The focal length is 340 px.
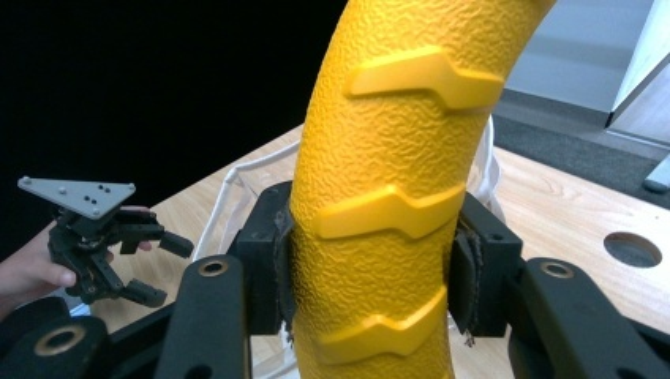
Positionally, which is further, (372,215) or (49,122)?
(49,122)

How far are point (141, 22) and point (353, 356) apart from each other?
1221 mm

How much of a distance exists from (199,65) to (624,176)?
1.614 m

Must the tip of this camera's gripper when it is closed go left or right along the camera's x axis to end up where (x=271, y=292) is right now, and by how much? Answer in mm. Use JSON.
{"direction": "left", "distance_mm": 22}

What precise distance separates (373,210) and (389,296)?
1.9 cm

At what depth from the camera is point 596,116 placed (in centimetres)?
149.1

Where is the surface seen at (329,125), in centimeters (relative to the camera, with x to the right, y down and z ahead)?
(-0.1, -1.2, 6.6)

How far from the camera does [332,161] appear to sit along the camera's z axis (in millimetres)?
67

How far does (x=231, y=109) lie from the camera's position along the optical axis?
4.398 ft

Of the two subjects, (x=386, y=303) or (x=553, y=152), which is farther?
(x=553, y=152)

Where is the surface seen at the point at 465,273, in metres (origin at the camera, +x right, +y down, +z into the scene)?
(0.028, 0.018, 0.075)

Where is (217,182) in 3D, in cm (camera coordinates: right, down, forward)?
(-21.1, -1.2, 61.9)

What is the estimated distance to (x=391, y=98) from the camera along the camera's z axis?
6.1 centimetres

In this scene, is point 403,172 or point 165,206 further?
point 165,206

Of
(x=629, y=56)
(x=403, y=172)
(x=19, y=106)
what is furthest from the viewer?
(x=629, y=56)

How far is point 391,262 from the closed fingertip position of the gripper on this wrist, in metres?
0.044

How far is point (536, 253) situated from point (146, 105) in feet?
3.858

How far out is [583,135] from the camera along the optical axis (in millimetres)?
1499

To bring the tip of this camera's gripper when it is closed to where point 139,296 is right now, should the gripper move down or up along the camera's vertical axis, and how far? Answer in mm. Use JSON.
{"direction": "down", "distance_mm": 104}

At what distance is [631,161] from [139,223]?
1.693m

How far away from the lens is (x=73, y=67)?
950 millimetres

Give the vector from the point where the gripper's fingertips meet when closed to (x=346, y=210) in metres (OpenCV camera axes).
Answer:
(-0.006, -0.002, -0.046)

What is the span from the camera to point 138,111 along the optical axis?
1.117 m

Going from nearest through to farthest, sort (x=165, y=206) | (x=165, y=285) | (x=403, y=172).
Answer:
1. (x=403, y=172)
2. (x=165, y=285)
3. (x=165, y=206)

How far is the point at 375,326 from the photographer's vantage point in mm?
71

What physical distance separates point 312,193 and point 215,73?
1.303 m

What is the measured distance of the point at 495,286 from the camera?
72 millimetres
